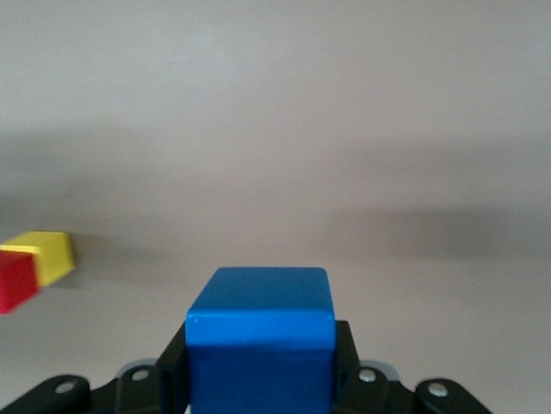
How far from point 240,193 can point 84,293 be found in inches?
9.80

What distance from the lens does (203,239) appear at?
45.6 centimetres

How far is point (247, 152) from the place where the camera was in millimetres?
419

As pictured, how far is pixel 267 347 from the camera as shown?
0.130 meters

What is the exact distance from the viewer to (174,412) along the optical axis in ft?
0.406

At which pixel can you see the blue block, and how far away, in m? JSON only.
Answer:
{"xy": [259, 340], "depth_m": 0.130}

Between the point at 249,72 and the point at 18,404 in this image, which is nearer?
the point at 18,404

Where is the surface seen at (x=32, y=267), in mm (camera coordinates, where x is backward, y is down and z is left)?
(-439, 66, 268)

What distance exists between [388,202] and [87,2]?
1.231ft

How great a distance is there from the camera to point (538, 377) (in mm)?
440

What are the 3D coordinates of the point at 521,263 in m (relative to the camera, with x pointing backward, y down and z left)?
(-0.406, 0.061, -0.267)

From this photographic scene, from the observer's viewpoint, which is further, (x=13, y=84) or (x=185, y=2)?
(x=13, y=84)

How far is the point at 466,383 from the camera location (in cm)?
45.7

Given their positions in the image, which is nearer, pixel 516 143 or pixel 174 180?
pixel 516 143

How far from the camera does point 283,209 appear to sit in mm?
431

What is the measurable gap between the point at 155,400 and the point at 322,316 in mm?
56

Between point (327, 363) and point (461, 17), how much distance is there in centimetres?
35.6

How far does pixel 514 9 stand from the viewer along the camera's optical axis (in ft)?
1.120

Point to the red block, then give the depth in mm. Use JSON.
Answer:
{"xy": [1, 283], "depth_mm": 403}
